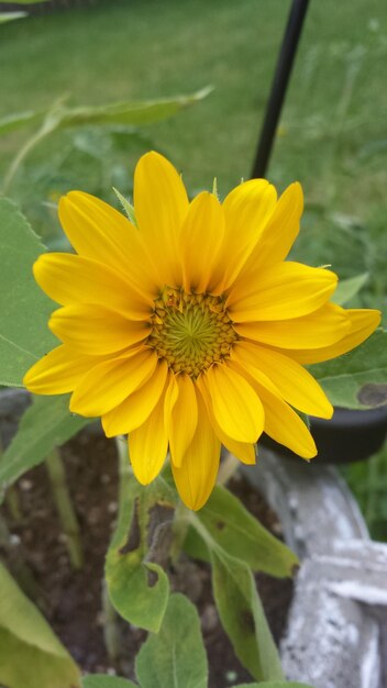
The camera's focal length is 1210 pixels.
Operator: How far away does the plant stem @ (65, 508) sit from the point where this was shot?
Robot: 62.8 centimetres
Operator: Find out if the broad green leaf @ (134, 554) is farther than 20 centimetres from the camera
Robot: Yes
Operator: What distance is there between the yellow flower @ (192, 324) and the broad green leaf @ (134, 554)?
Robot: 9.9 centimetres
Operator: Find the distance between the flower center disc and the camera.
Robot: 44.2 centimetres
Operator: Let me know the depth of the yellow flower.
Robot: 44.4 centimetres
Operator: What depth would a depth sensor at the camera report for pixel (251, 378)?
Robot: 42.4 centimetres
